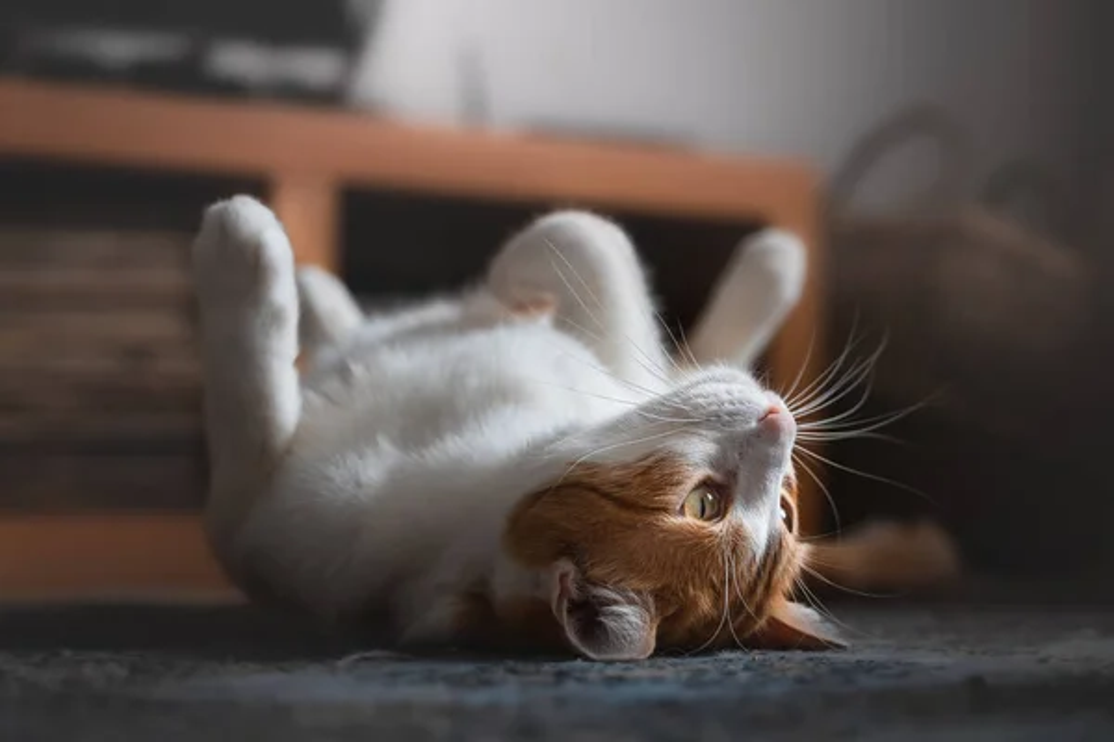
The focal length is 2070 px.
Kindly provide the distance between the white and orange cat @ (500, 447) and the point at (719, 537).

~9.7cm

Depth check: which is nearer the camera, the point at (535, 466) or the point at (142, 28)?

the point at (535, 466)

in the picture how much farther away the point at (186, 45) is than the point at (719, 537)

~42.3cm

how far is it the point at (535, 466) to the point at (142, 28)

~52.3cm

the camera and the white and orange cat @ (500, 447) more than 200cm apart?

no

